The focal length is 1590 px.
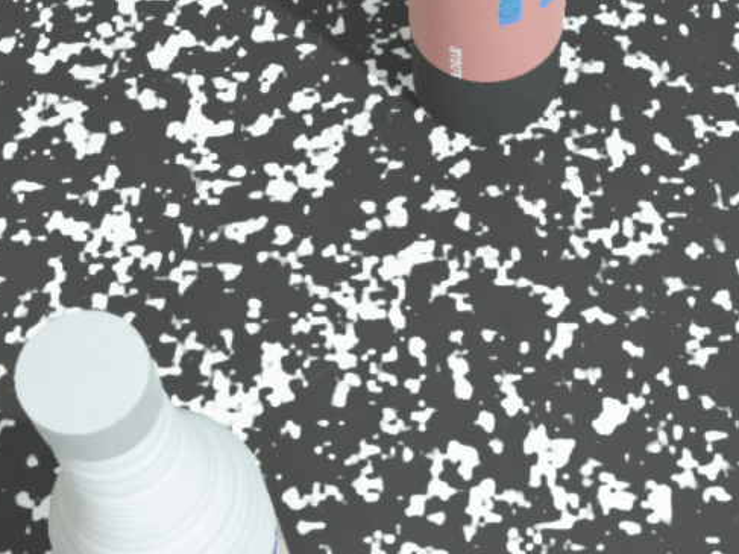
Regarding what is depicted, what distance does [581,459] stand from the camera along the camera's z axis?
0.579 m

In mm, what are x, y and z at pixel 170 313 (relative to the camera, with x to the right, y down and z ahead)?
(-77, 14, 616)

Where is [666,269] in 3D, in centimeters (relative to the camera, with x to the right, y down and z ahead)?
(11.5, -0.3, 61.2)

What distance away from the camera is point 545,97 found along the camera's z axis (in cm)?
63.9

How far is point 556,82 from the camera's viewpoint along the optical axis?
2.115 ft

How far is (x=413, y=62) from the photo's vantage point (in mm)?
637

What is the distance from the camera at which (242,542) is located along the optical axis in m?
0.421

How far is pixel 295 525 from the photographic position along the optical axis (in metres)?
0.573

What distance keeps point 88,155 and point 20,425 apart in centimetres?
11.9

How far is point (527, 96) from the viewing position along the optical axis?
0.625 meters

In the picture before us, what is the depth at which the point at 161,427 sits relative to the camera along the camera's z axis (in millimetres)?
369

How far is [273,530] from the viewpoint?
0.449m

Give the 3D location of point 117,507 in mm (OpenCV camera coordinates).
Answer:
(-61, 56, 385)
